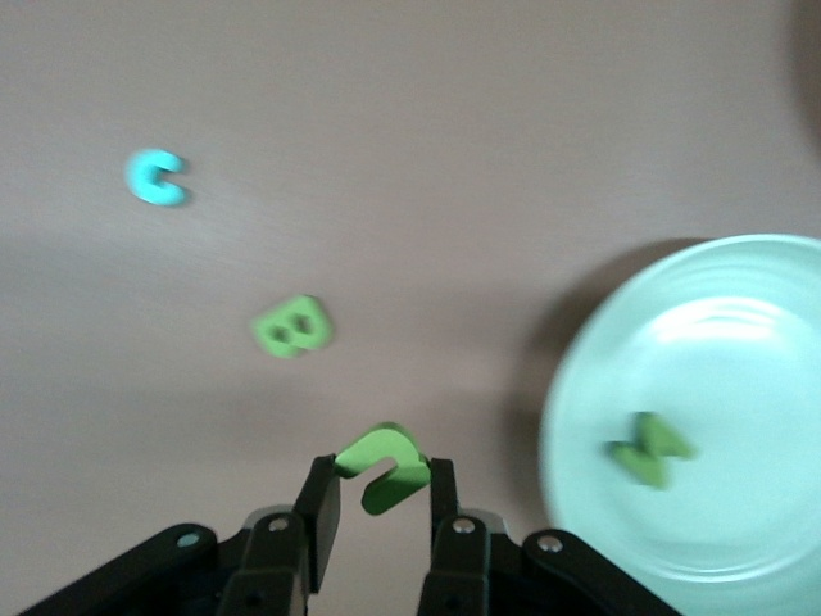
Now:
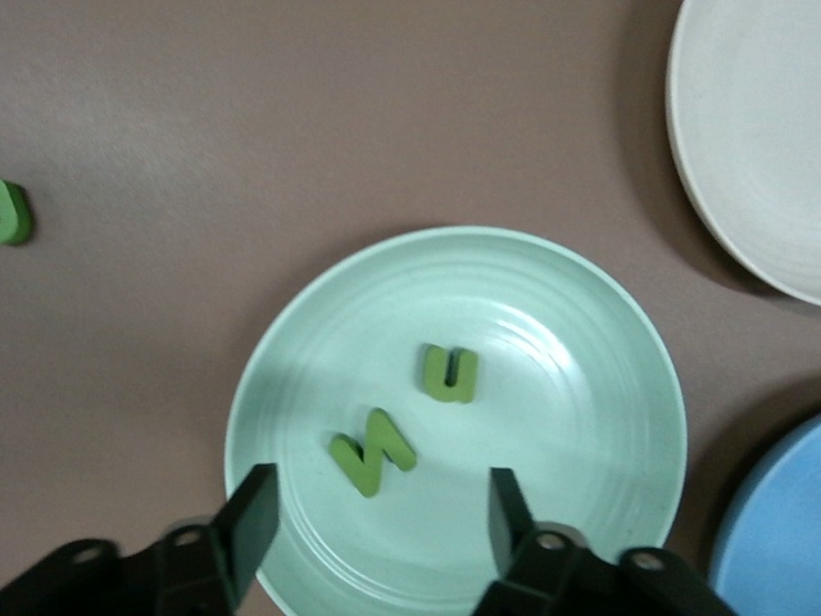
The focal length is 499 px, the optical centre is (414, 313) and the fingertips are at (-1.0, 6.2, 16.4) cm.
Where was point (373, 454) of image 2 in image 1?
[654, 453]
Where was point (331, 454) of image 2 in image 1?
[616, 460]
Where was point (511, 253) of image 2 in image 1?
[766, 253]
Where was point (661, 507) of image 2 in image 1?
out of view
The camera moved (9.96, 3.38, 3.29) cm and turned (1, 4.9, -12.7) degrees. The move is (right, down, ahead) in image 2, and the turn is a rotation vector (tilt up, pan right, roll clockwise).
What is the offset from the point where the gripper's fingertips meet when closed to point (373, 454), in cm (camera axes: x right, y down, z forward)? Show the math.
Match in image 1: (654, 453)
Lens distortion: small
Corrected for the turn = (654, 453) rotated by (-1, -4.9, 12.7) degrees = (569, 501)
Shift in x = 569 - 373 = 196 px
Pixels from centre = 569 - 414 = 155 px
Depth = (focal length * move right - pixels from centre * move ahead) / shift = (499 * 9.96 - 155 * 3.29) / 196 = (4970.04 - 509.95) / 196 = 4460.09 / 196 = 22.8 cm
Right of the camera = (x - centre x) * depth / focal length = (373 - 414) * 22.8 / 499 = -1.9 cm
Down from the camera = (y - centre y) * depth / focal length = (454 - 313) * 22.8 / 499 = 6.4 cm
Offset = (right, down, depth) - fingertips = (-1.9, 6.4, 22.8) - (-1.0, 6.2, 16.4) = (-0.9, 0.2, 6.4) cm
Between the fingers? no
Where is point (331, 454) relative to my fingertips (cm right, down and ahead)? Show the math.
Match in image 1: (616, 460)
Lens distortion: small
Corrected for the turn = (616, 460) rotated by (-1, -4.9, 12.7) degrees = (532, 501)
Shift in x = 532 - 331 = 201 px
Pixels from centre = 532 - 414 = 118 px
Depth = (focal length * move right - pixels from centre * move ahead) / shift = (499 * 9.96 - 118 * 3.29) / 201 = (4970.04 - 388.22) / 201 = 4581.82 / 201 = 22.8 cm
Right of the camera = (x - centre x) * depth / focal length = (331 - 414) * 22.8 / 499 = -3.8 cm
Down from the camera = (y - centre y) * depth / focal length = (454 - 313) * 22.8 / 499 = 6.4 cm
Offset = (right, down, depth) - fingertips = (-3.8, 6.4, 22.8) - (-1.0, 6.2, 16.4) = (-2.8, 0.2, 6.4) cm
Between the fingers? no
